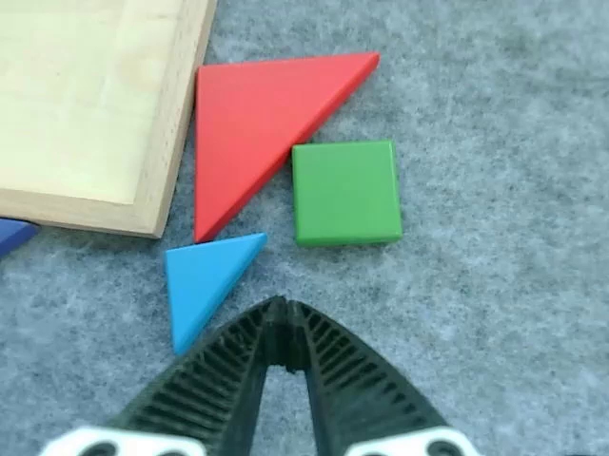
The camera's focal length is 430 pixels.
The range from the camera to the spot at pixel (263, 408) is 13.8 cm.
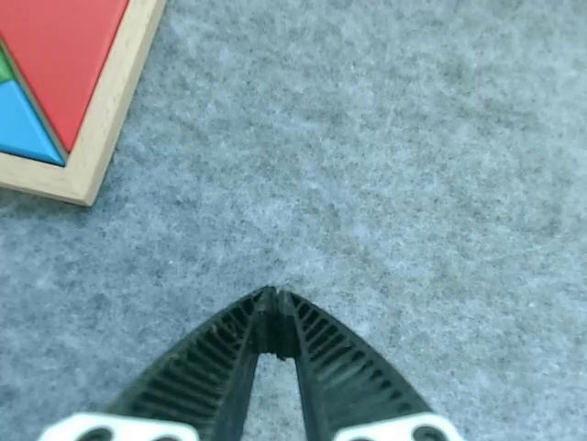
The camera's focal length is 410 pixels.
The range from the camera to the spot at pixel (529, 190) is 16.6 cm.
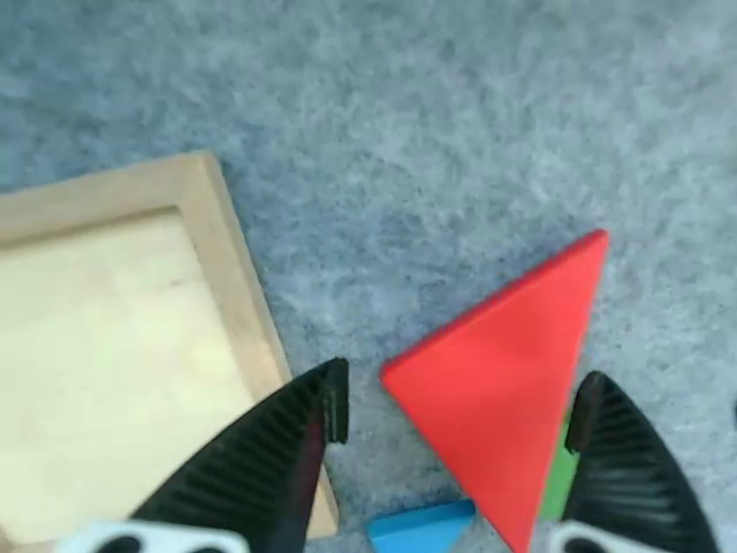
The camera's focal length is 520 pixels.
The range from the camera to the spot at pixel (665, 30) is 10.9 cm.
